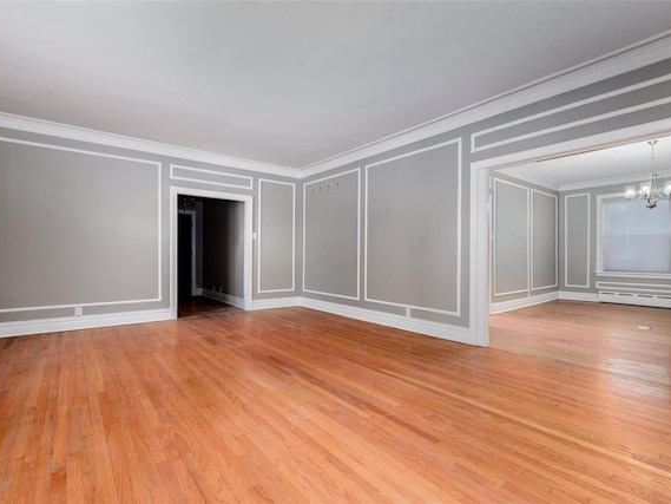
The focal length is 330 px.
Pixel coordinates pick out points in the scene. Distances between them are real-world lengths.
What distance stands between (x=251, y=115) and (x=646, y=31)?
3.59m

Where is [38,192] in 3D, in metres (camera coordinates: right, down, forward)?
(-3.81, -0.75, 4.16)

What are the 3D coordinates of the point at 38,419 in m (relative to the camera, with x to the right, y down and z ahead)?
(-1.88, 1.06, 2.05)

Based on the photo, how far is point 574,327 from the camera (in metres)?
4.92

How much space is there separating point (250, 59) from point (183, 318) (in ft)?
13.2

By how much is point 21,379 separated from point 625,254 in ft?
32.9

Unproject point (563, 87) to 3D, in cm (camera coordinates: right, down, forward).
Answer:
(212, -153, 313)

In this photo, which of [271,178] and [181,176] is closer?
[181,176]

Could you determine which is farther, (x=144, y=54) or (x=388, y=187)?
(x=388, y=187)

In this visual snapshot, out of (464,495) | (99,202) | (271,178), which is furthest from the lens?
(271,178)

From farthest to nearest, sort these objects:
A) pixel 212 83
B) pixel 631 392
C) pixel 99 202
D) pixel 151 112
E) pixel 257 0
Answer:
1. pixel 99 202
2. pixel 151 112
3. pixel 212 83
4. pixel 631 392
5. pixel 257 0

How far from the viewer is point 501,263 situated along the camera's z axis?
20.4 ft

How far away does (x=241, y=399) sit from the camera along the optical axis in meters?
2.39

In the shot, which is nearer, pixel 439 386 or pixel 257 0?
pixel 257 0

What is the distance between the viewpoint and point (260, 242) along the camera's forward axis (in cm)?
612

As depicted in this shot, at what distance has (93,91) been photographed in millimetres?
3320

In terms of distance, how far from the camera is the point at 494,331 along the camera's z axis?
4659 millimetres

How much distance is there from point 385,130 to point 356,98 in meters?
1.04

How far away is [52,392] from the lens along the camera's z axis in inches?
96.9

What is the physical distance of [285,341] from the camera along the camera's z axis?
3.97 metres

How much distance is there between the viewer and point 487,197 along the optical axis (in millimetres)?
3814

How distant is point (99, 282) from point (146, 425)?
337 centimetres

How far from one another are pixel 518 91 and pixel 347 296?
364 cm
